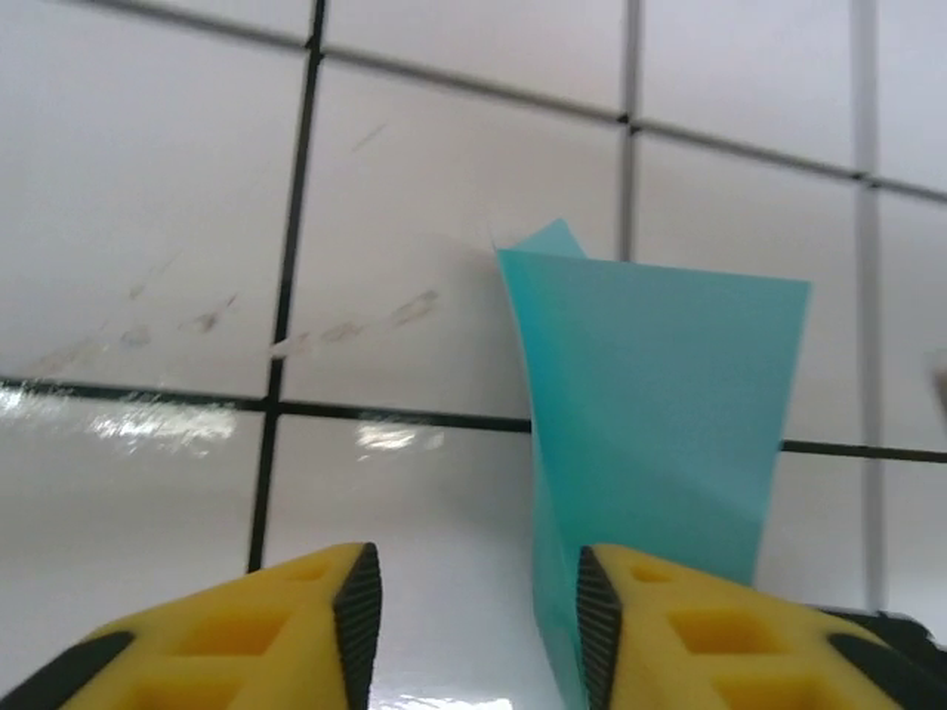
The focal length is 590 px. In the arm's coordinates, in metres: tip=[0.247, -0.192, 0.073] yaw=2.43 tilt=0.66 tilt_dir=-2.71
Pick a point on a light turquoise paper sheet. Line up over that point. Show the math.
Light turquoise paper sheet: at (659, 369)
Going straight down, the gripper lands at: (401, 517)
Gap right in the image ~ 0.075 m
Gap up in the image ~ 0.041 m
Image right, in the arm's axes = (cos(yaw), sin(yaw)) = (cos(2.43), sin(2.43)) = (-0.757, 0.653)
Image up, in the arm's axes = (-sin(yaw), cos(yaw)) = (-0.653, -0.757)
Move = gap right * image right + gap up * image up = 0.075 * (-0.757, 0.653) + 0.041 * (-0.653, -0.757) = (-0.084, 0.018) m
Target = tip + move = (0.247, -0.192) + (-0.084, 0.018) = (0.163, -0.174) m
Distance to move = sqrt((-0.084)**2 + 0.018**2) = 0.086 m
Already lined up (within 0.02 m)? 0.086 >= 0.02, so no
